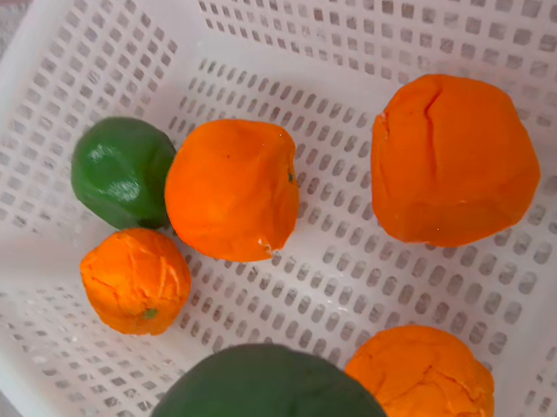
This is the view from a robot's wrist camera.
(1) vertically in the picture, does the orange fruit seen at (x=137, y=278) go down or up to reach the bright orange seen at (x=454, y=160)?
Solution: up
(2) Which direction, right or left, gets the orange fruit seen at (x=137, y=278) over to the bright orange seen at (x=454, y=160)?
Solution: right
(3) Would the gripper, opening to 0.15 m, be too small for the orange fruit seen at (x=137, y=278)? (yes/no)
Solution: no
